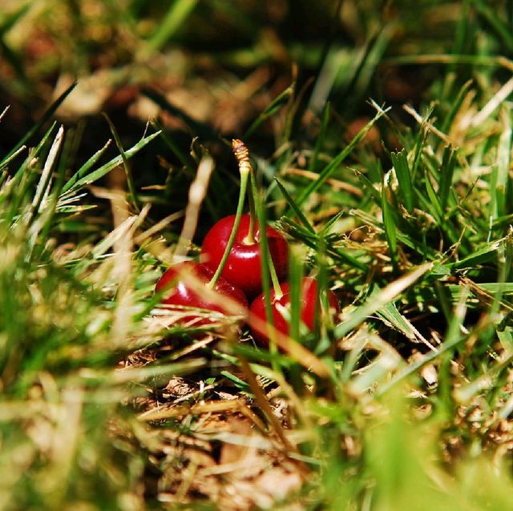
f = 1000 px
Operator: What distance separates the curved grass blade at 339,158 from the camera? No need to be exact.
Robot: 10 inches
